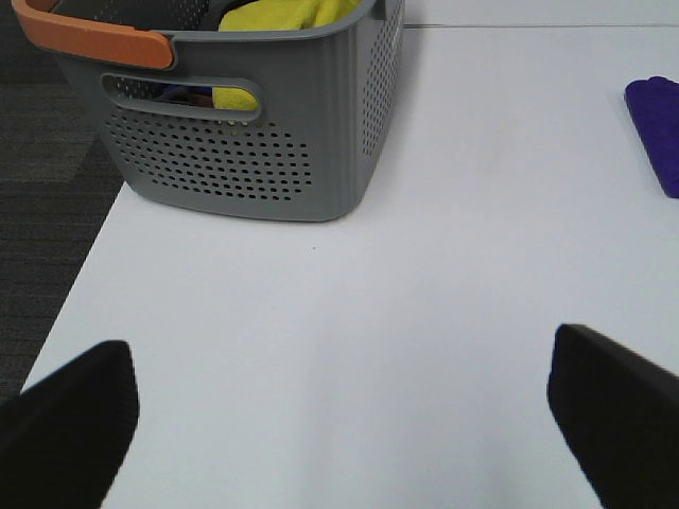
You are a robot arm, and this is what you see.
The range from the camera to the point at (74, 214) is 1530 mm.
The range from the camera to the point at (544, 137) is 540 mm.
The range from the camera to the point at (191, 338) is 407 mm.
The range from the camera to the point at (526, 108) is 571 mm.
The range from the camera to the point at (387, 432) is 355 mm.
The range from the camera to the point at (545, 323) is 403 mm.
